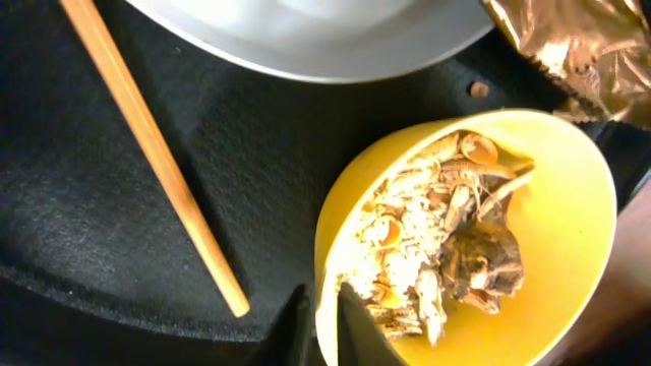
> If you measured from the camera, would the spot at pixel (300, 347) or the small yellow bowl @ (549, 193) be closer?
The spot at pixel (300, 347).
> Judging by depth only, is the spot at pixel (470, 61) nearer to the viewer than the spot at pixel (46, 143)? Reply YES or NO.
NO.
> From the small yellow bowl @ (549, 193), how far is the spot at pixel (499, 144)?
1.1 inches.
> Let me check the distance from the spot at pixel (591, 258) to the spot at pixel (317, 135).
4.6 inches.
> What distance separates the spot at pixel (591, 258) from the camera?
5.0 inches.
> the depth at the spot at pixel (305, 223)?
5.7 inches.
> Work out how far the spot at pixel (317, 135) is from the camera's viewpoint.
5.3 inches.
